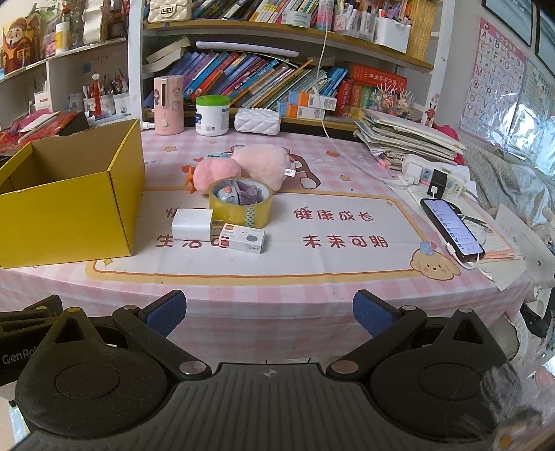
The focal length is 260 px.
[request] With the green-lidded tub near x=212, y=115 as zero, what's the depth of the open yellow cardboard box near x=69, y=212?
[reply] -14.8 inches.
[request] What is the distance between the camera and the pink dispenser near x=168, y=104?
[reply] Looks like 23.0 inches.
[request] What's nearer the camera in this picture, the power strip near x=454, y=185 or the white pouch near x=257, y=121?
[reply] I'd say the power strip.
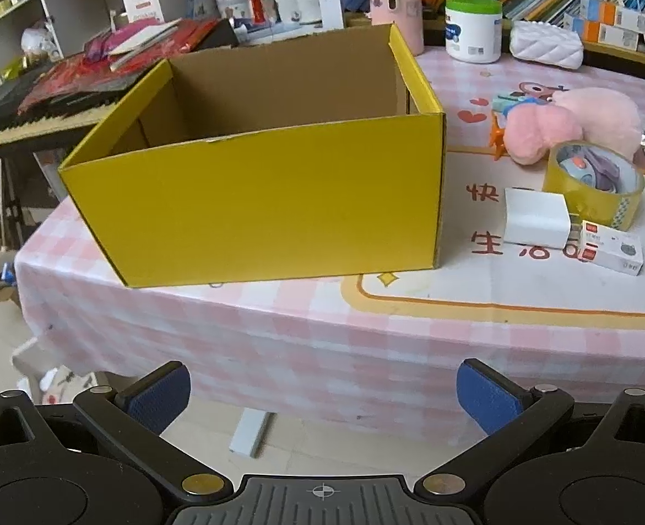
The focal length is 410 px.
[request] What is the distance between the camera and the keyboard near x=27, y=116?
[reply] Looks like 27.3 inches.
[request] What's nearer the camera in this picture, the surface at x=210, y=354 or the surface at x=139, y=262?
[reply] I'd say the surface at x=139, y=262.
